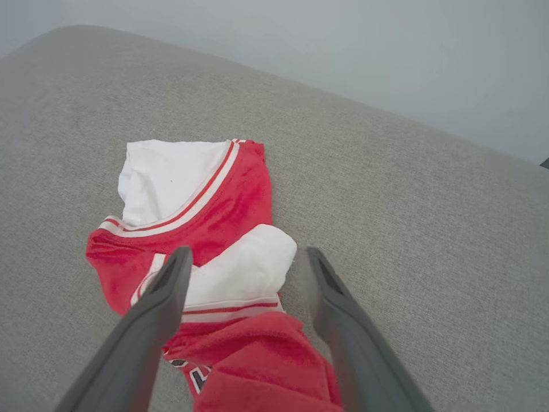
delta depth the spot at (205, 26) vs the shirt at (220, 212)? (Unit: cm) Format: JSON
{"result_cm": 37.7}

Can you estimate how far the spot at (259, 117) is from the shirt at (220, 212)? (Unit: cm) Format: JSON
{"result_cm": 16.4}

depth from camera for the spot at (530, 282)
(Unit: cm) Format: JSON
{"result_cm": 26.4}

Work out how far the spot at (96, 183) is from the spot at (38, 232). (Unit: cm) Format: JSON
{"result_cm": 7.7}

Please report the distance between the lens and the spot at (316, 153). (Unit: cm) Format: JSON
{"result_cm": 33.2}

